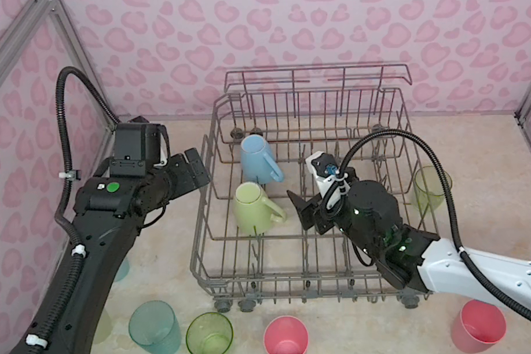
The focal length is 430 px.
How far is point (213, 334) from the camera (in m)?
0.845
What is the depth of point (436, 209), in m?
1.030
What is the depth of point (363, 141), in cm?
64.8
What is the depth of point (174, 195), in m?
0.713
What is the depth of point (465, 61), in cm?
113.1
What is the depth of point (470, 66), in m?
1.144
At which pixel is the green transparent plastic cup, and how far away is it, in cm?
(209, 335), 84.6 cm
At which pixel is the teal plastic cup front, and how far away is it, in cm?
(154, 326), 75.7 cm
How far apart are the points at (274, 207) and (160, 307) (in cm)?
28.7
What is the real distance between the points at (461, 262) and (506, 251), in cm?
48.5
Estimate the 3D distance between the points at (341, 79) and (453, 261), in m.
0.561
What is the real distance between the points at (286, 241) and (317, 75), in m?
0.453
